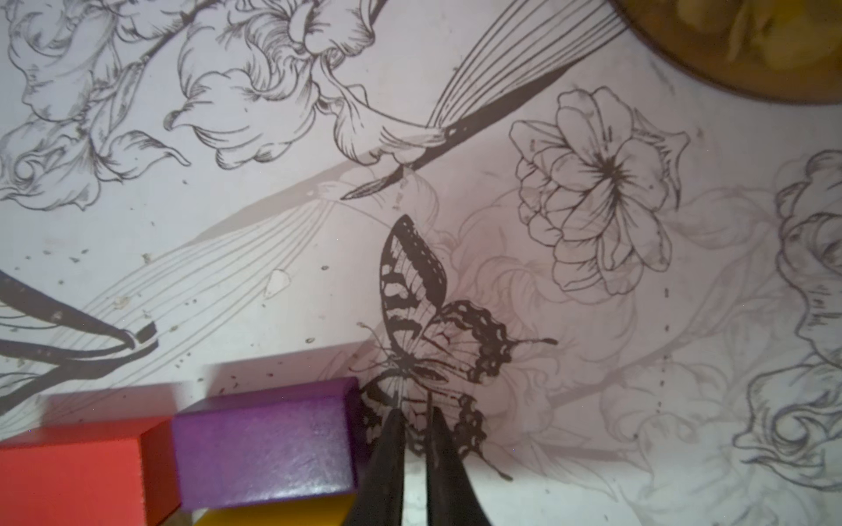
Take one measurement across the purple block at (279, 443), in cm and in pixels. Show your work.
Real span ~ 5.8 cm
Opposite edges: (175, 457), (351, 435)
Span in the image = sqrt((351 - 175)**2 + (457 - 435)**2) = 177 px
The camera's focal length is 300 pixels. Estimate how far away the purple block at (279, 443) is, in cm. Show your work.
Distance from the camera = focal length * real span / span in the image = 300 * 5.8 / 177 = 9.8 cm
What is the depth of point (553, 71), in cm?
10.0
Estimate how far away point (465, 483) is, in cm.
6.6
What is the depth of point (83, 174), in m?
0.116
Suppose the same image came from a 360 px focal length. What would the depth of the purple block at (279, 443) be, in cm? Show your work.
Distance from the camera = focal length * real span / span in the image = 360 * 5.8 / 177 = 11.8 cm
